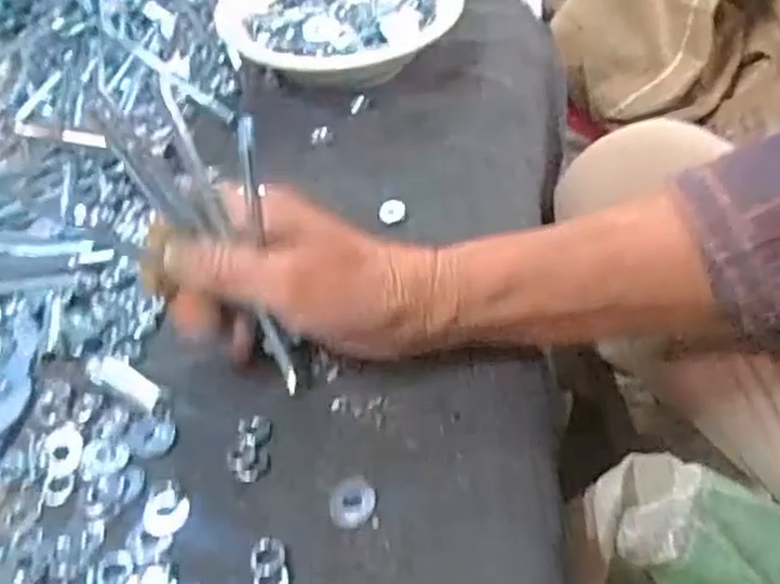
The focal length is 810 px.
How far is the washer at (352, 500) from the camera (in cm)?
32.5
